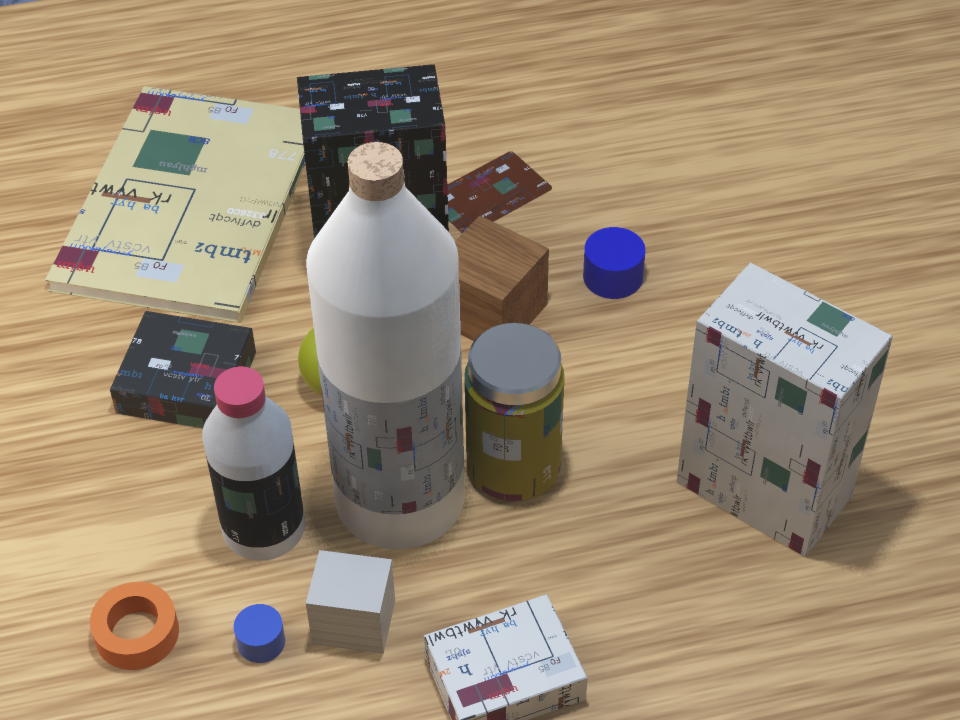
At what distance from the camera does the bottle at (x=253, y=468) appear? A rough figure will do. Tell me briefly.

Maybe 1.1m.

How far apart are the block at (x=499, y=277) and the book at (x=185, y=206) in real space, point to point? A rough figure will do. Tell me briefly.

Estimated: 0.3m.

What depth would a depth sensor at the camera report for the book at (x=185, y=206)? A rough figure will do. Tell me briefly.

About 1.4m.

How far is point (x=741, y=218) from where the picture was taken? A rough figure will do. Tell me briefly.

I'd say 1.4m.

